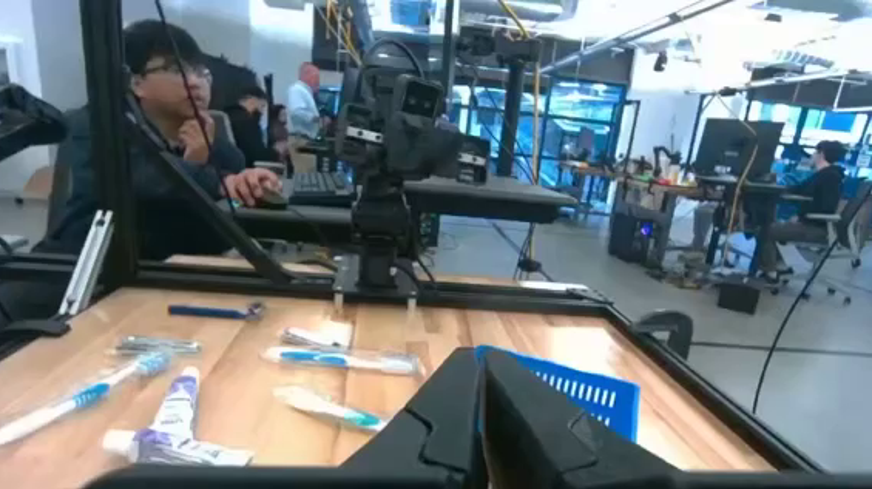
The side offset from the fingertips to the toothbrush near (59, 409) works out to 0.324 m to the left.
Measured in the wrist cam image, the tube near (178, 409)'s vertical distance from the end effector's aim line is 0.188 m down.
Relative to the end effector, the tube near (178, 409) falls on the left.
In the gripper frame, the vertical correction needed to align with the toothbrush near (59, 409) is 0.188 m down.
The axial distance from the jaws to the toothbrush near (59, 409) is 0.249 m.
